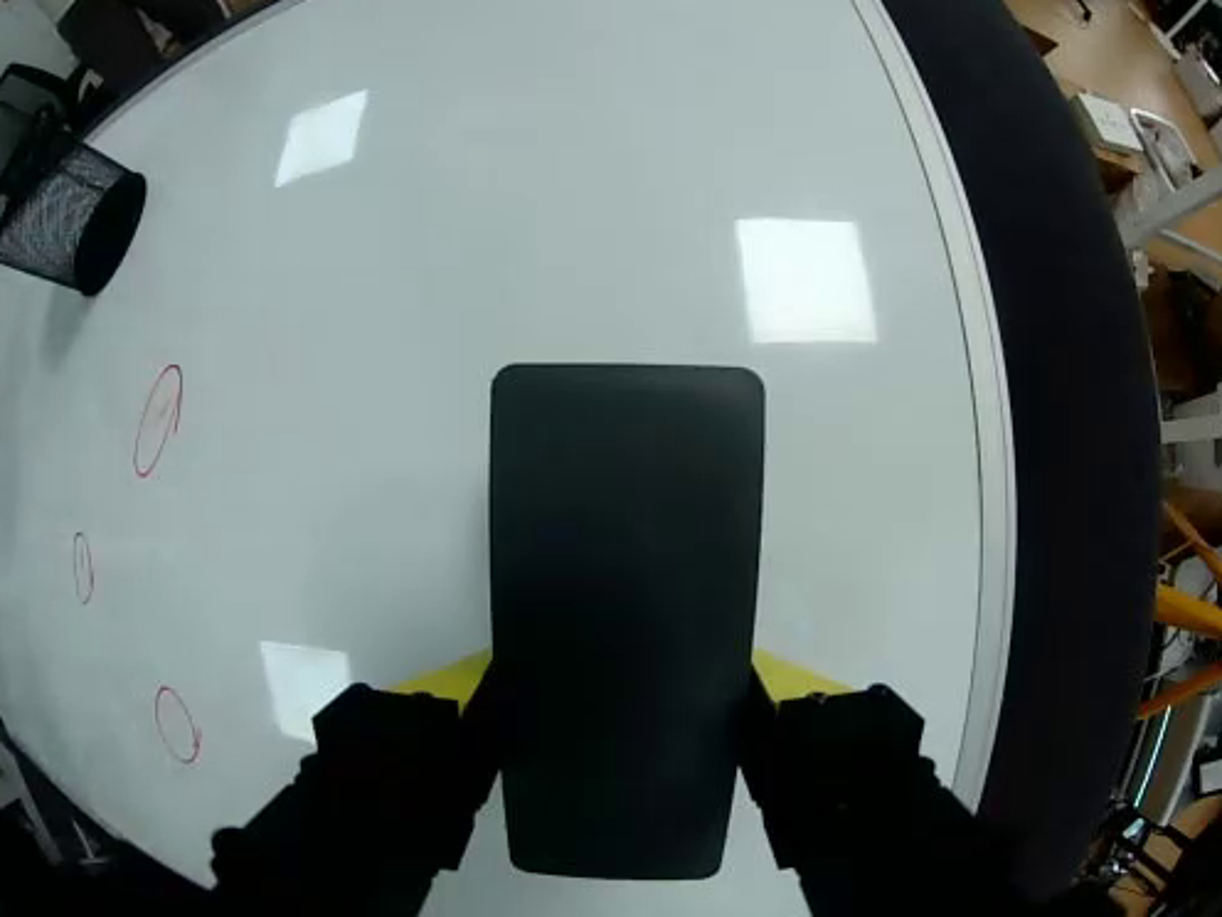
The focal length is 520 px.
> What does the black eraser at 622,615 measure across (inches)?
About 1.9 inches.
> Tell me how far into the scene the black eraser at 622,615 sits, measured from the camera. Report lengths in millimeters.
About 89 millimeters.
